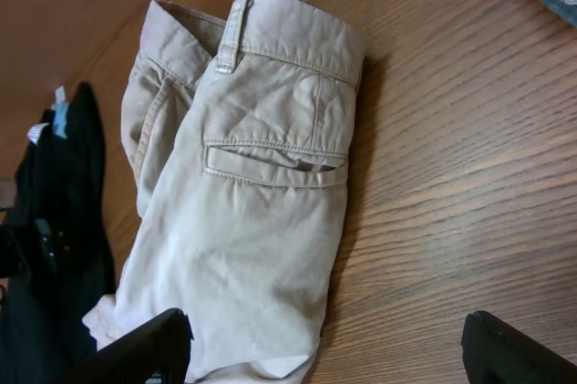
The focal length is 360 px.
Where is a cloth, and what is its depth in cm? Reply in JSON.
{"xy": [238, 103], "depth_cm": 22.8}
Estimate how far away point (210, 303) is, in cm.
25.8
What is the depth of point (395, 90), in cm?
30.7
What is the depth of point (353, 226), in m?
0.33
